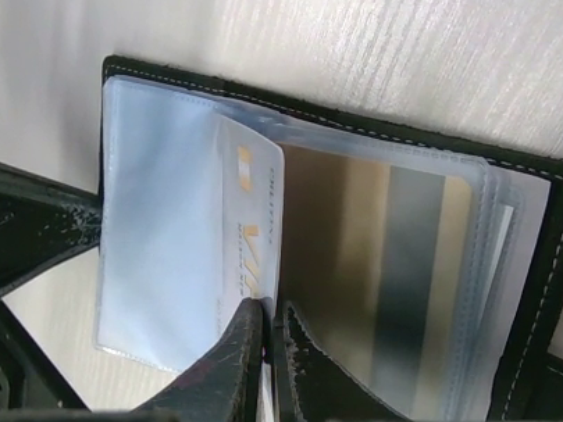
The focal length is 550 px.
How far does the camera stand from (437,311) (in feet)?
0.420

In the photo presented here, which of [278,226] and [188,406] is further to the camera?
[278,226]

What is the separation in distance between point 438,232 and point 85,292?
0.571ft

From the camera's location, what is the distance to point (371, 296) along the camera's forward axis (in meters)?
0.137

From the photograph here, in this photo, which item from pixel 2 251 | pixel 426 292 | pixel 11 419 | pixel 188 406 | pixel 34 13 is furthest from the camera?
pixel 34 13

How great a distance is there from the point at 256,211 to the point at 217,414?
0.075m

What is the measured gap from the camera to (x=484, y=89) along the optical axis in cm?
11.5

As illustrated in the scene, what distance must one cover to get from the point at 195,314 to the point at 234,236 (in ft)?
0.128

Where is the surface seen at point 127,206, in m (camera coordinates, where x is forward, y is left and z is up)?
(0.190, 0.054, 0.002)

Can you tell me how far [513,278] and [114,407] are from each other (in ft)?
0.647

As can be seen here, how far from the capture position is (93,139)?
21.3cm

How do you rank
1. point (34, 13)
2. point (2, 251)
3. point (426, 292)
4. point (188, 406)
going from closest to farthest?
point (188, 406)
point (426, 292)
point (2, 251)
point (34, 13)

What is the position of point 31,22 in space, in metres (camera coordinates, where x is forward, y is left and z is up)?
(0.225, 0.102, 0.077)

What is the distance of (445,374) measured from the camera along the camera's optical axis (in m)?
0.130

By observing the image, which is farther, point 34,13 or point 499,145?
point 34,13

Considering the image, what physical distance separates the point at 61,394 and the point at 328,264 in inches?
7.99

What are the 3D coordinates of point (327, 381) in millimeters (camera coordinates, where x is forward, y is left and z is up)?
(88, -7, -28)

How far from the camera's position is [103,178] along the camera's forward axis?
195 mm

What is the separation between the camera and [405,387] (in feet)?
0.451

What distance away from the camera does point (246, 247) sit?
14.9cm

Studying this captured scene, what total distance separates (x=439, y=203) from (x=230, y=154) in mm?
61

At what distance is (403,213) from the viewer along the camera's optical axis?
127mm

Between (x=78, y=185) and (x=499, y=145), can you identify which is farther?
(x=78, y=185)
